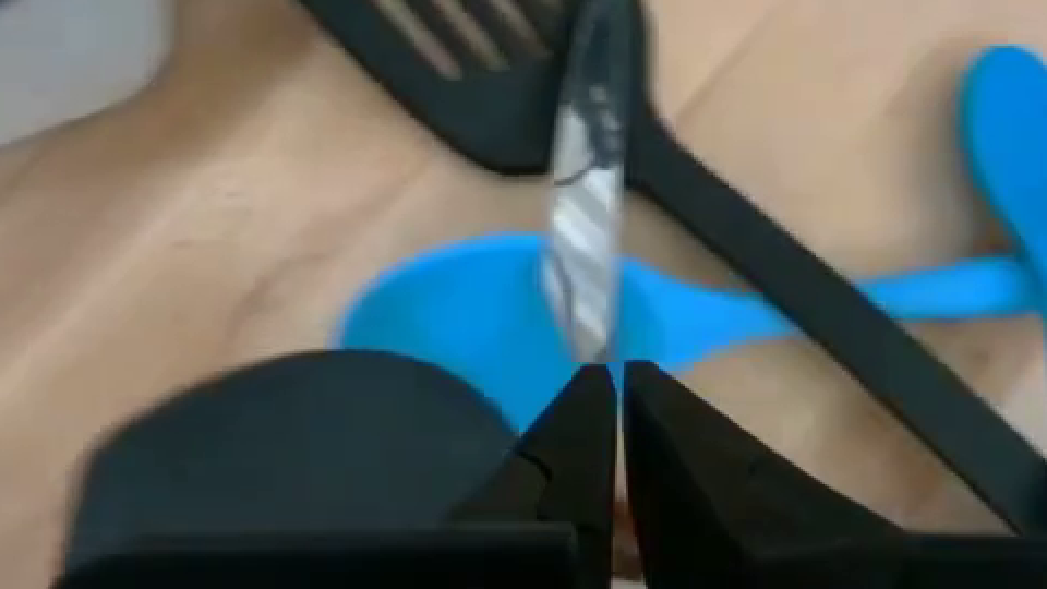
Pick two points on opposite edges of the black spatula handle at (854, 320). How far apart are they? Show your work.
Physical span: about 1.8 cm
Endpoints: (827, 351), (871, 303)
Span in the image = sqrt((871 - 827)^2 + (351 - 303)^2) = 65 px
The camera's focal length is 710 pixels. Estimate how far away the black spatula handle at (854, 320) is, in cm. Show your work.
Distance = focal length * physical span / span in the image = 710 * 1.8 / 65 = 19.7 cm
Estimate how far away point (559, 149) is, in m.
0.183
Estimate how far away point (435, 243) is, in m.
0.198
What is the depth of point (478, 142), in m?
0.192
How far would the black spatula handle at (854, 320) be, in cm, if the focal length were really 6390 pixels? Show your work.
Distance = focal length * physical span / span in the image = 6390 * 1.8 / 65 = 177.0 cm
